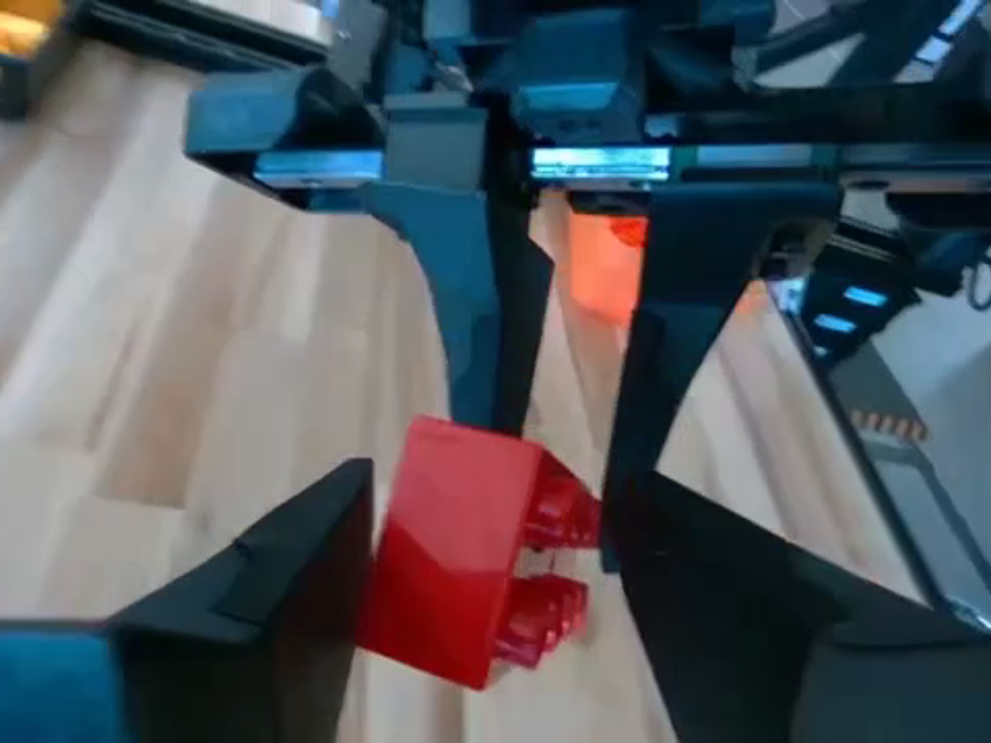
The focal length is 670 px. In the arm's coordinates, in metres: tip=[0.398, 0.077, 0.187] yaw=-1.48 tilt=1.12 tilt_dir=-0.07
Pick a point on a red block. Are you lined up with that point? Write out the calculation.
Red block: at (494, 506)
Going straight down, the gripper lands at: (503, 494)
Offset right in the picture ≈ -0.006 m
Offset up in the picture ≈ -0.010 m
Picture right, in the arm's axes = (cos(yaw), sin(yaw)) = (cos(-1.48), sin(-1.48)) = (0.091, -0.996)
Picture up, in the arm's axes = (-sin(yaw), cos(yaw)) = (0.996, 0.091)
Move = offset right * picture right + offset up * picture up = -0.006 * (0.091, -0.996) + (-0.010) * (0.996, 0.091) = (-0.011, 0.005) m
Goal = tip + move = (0.398, 0.077) + (-0.011, 0.005) = (0.387, 0.082) m
Length of the move = sqrt((-0.011)^2 + 0.005^2) = 0.012 m
Lined up (within 0.02 m)? 0.012 < 0.02, so yes
